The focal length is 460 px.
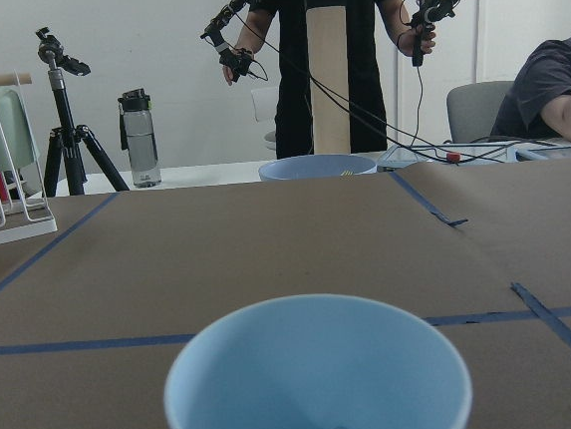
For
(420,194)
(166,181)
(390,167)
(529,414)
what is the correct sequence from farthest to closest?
(166,181), (390,167), (420,194), (529,414)

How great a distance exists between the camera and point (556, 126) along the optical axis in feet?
4.291

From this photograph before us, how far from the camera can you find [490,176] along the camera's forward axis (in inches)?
24.21

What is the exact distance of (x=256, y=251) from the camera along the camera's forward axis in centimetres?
42.4

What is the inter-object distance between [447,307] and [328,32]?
1.002m

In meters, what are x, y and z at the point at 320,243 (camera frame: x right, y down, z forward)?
(0.032, 0.027, 0.432)

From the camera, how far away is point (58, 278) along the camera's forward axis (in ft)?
1.310

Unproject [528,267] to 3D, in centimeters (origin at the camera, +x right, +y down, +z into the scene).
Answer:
(18.5, 4.1, 35.7)

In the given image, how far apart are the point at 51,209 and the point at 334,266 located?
0.431 metres

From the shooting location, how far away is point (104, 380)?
263mm

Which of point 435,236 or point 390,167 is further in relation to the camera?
point 390,167

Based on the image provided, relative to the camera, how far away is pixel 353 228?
466 millimetres

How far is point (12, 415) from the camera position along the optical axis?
0.239 meters

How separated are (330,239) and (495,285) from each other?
15.3 cm

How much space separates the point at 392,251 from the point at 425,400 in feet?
0.861

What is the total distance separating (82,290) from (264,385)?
0.839 ft

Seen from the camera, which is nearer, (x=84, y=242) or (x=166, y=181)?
(x=84, y=242)

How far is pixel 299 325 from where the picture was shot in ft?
0.554

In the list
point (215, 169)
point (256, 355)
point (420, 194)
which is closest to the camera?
point (256, 355)

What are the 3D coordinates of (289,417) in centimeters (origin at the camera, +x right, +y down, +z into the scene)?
(0.1, 7.7, 17.8)

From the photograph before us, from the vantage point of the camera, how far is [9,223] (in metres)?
0.541

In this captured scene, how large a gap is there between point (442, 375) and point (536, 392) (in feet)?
0.409

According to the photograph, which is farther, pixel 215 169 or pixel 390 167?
pixel 215 169
